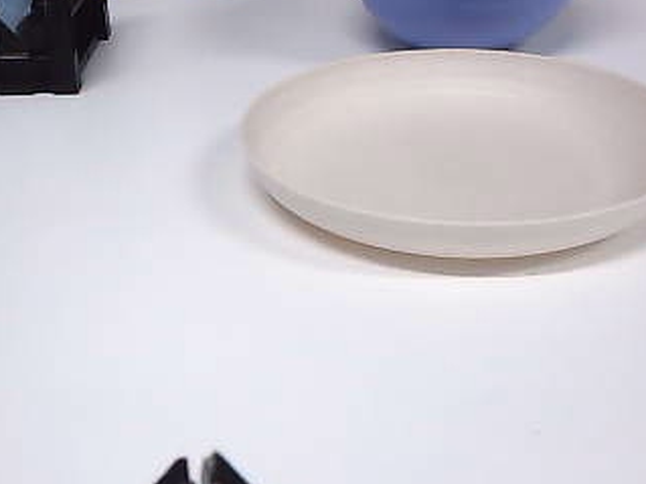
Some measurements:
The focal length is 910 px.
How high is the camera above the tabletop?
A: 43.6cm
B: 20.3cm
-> B
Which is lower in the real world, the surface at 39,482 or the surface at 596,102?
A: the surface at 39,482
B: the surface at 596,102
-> A
